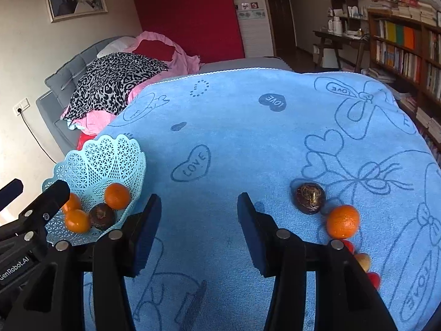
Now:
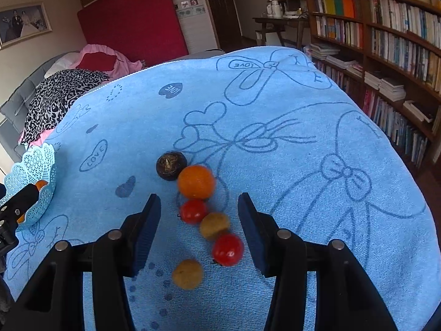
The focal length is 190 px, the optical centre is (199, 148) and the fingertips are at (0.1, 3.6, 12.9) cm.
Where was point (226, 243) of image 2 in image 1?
[372, 280]
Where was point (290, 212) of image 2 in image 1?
[400, 252]
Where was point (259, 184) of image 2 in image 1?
[382, 226]
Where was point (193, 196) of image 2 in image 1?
[342, 235]
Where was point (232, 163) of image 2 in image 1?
[362, 202]
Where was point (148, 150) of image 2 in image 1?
[271, 172]
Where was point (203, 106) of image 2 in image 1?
[321, 131]
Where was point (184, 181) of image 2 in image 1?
[340, 220]
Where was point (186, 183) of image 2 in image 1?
[342, 223]
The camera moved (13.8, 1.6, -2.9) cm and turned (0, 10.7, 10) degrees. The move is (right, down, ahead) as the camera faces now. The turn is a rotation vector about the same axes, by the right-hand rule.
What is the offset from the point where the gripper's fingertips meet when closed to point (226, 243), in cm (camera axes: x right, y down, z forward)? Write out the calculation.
Same point in image 1: (372, 280)
Lens distortion: too large to triangulate
Depth ~ 14.0 cm
Right of the camera ~ 2.2 cm
Down from the camera ~ 7.7 cm
From the fingertips = (right, down, depth) - fingertips = (2.2, 7.7, 14.0) - (0.1, 3.6, 12.9) = (2.1, 4.1, 1.1) cm
Between the fingers? no
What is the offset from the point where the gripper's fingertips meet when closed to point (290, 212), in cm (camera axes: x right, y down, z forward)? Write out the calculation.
Same point in image 1: (400, 252)
Lens distortion: too large to triangulate
Depth ~ 16.3 cm
Right of the camera ~ 8.9 cm
Down from the camera ~ 6.2 cm
From the fingertips = (right, down, depth) - fingertips = (8.9, 6.2, 16.3) - (0.1, 3.6, 12.9) = (8.8, 2.6, 3.4) cm
Between the fingers? no
